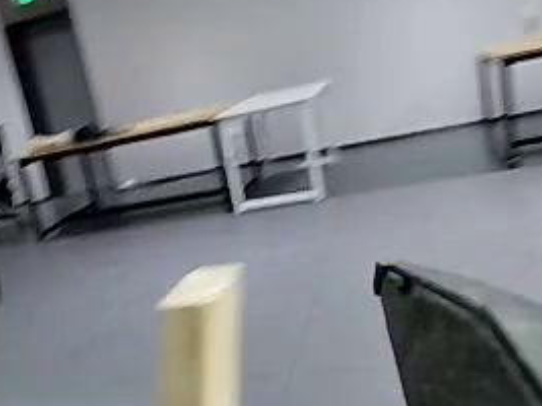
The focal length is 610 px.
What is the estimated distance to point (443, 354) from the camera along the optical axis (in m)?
0.080

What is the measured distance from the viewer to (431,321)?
0.084 meters

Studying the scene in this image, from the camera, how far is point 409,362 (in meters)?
0.092

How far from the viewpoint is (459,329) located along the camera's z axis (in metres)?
0.076

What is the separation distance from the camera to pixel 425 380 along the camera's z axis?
0.282ft

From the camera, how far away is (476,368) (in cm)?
7.2
